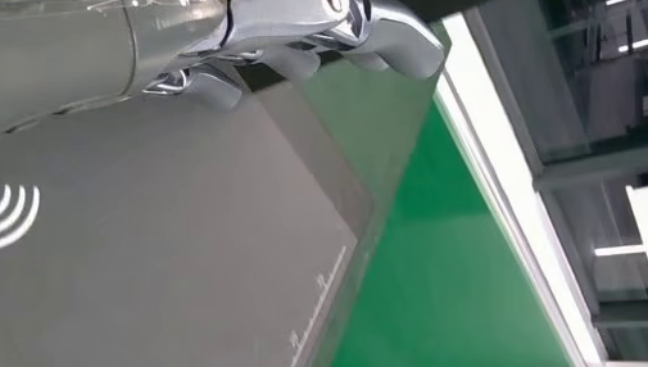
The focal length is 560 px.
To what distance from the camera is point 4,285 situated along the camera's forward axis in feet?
0.699

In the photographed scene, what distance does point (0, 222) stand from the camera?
0.714ft

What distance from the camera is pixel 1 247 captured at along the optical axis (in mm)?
216

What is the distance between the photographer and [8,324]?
0.211 m

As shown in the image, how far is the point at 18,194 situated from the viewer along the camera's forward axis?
227mm

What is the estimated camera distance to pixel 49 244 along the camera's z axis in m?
0.233

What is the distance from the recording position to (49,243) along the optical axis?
9.17 inches

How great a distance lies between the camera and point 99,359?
0.780 feet

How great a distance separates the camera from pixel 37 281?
225mm
